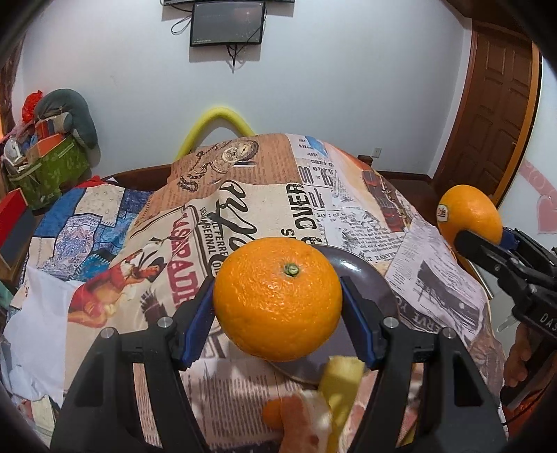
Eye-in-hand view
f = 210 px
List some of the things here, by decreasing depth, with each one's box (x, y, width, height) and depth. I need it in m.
- yellow curved tube: [175, 107, 81, 53], 1.203 m
- gray plate: [271, 245, 128, 140], 0.181 m

